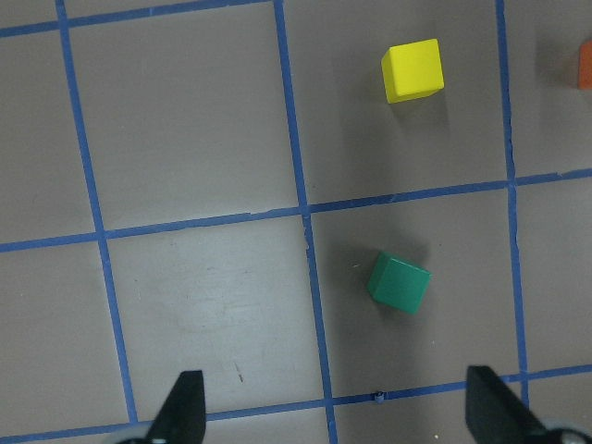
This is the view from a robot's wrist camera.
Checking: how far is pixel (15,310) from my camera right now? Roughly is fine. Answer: Close to 51 centimeters.
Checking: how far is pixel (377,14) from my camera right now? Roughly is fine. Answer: Close to 47 centimeters.
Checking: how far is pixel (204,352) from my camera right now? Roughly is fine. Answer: Close to 52 centimeters.
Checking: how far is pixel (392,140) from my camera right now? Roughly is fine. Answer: Close to 49 centimeters.
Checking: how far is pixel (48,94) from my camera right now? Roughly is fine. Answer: Close to 48 centimeters.
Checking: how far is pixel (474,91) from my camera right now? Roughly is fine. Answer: Close to 48 centimeters.
